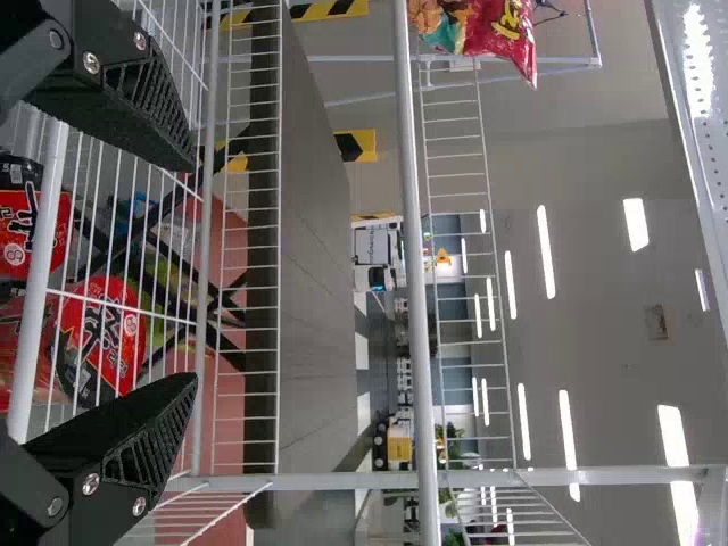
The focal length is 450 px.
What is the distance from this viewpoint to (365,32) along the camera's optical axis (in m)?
1.825

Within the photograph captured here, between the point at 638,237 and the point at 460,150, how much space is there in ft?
4.237

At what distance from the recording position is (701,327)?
7.533 feet

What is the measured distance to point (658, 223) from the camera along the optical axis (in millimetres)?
2378

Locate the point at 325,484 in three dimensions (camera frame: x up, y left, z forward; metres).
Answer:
(-0.240, 0.048, 0.499)

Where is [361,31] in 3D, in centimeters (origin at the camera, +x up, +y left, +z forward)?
(98.4, 3.2, 183.0)

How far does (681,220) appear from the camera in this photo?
7.719 ft

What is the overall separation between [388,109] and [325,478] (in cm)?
150.8

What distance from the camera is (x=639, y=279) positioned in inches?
94.47

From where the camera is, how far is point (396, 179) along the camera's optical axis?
2005 millimetres

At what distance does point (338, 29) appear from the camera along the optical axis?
6.059ft

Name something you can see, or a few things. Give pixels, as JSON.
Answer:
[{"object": "bag", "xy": [482, 30]}]

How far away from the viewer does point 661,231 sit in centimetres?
237.5

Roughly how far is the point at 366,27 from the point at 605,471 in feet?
6.032
